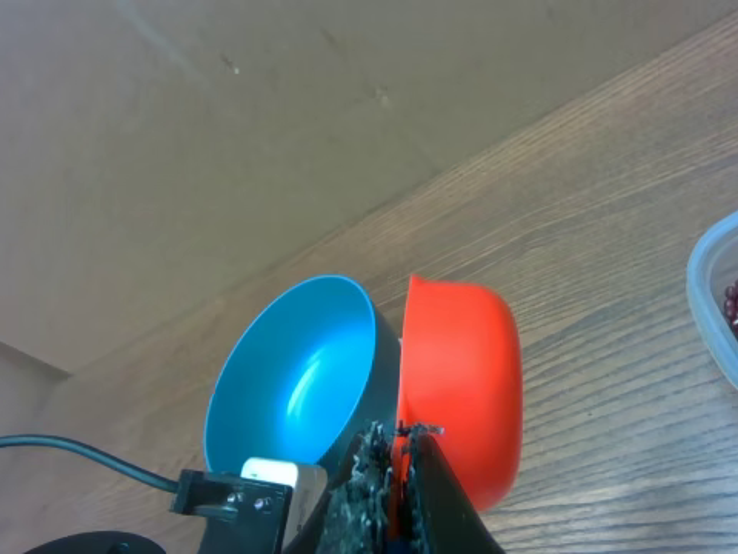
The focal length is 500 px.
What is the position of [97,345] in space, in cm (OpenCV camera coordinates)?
(-45.0, 11.4, 86.5)

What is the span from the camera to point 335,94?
50.3 centimetres

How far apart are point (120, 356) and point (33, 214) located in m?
0.31

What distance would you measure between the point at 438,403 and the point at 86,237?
2.261ft

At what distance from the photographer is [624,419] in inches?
11.55

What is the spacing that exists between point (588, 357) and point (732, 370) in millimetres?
124

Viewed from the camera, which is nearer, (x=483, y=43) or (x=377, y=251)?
(x=483, y=43)

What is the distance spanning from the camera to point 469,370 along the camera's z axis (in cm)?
10.5

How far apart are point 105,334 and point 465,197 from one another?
2.109ft

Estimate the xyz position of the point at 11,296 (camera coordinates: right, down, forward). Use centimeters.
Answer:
(-52.5, 2.8, 77.4)

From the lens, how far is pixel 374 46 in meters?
0.47

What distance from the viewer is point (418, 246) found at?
20.35 inches

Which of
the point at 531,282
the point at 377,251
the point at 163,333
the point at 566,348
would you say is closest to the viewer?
the point at 566,348

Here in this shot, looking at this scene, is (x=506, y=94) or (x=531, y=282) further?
(x=506, y=94)

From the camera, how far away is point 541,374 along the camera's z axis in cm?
34.7

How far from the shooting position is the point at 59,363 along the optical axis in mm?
917

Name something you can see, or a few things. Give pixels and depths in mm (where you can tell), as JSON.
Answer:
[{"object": "clear plastic tub", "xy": [708, 285]}, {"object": "orange scoop", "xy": [462, 387], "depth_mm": 103}]

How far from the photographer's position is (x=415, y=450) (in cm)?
8.3
